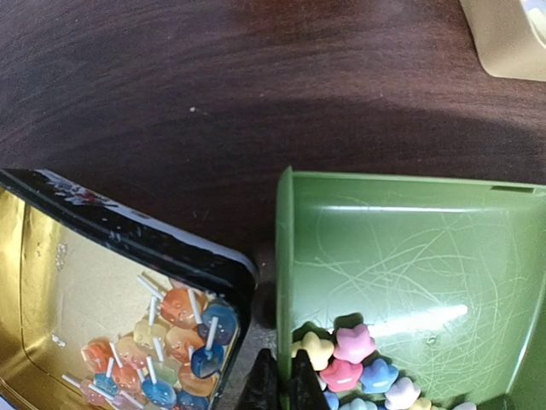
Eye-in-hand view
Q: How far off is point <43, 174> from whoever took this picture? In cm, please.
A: 13.3cm.
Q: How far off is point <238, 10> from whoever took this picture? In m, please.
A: 0.133m.
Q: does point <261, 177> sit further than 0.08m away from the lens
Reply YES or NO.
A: YES.
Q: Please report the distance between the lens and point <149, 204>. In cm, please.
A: 14.8cm.
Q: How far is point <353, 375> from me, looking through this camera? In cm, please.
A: 13.8cm.
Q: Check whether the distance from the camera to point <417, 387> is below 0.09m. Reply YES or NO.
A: NO.
